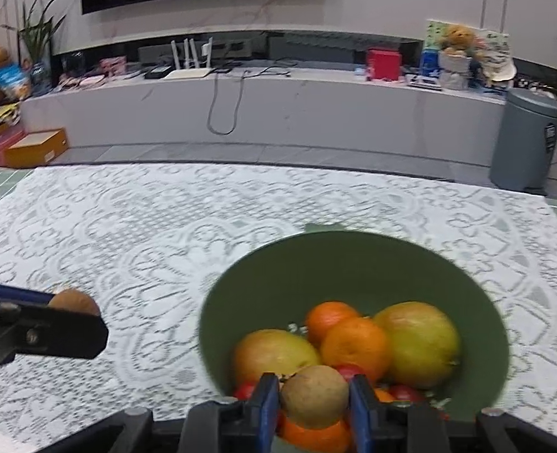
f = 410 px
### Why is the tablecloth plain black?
It isn't; it's white with a grey floral pattern.

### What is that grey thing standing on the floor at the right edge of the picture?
It looks like a grey bin.

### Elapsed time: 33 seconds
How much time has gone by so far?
33 seconds.

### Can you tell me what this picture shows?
A gripper is holding a small round brownish object over a green bowl of fruit on a patterned tablecloth, with a TV stand holding various items in the background.

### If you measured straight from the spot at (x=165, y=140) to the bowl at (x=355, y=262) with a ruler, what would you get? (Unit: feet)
5.8 feet

